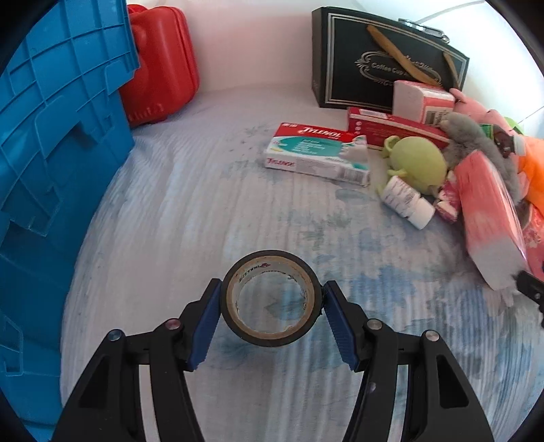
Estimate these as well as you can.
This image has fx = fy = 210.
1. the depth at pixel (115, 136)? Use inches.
around 8.3 inches
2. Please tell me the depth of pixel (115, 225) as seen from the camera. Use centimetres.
around 18.3 centimetres
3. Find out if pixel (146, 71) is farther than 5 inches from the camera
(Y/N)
Y
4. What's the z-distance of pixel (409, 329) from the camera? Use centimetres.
around 11.2 centimetres
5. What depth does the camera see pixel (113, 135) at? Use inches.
around 8.0 inches
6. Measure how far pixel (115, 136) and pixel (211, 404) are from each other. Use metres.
around 0.323 metres
